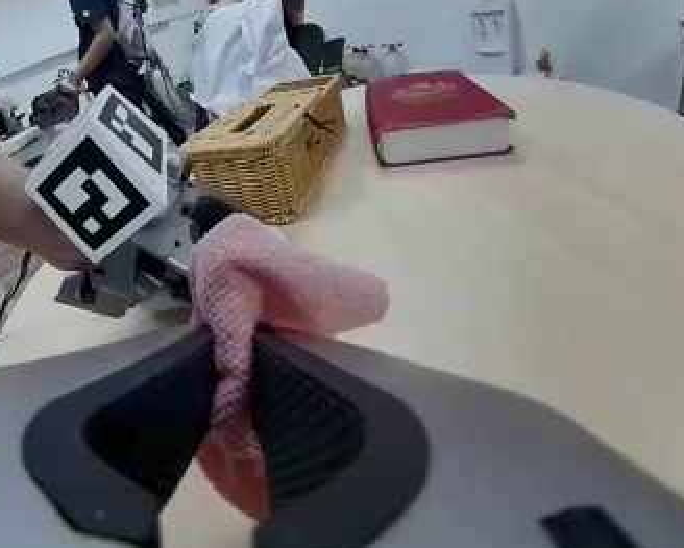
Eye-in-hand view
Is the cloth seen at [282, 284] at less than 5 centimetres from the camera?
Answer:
no
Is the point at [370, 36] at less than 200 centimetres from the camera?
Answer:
no
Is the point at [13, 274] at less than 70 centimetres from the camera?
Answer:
no
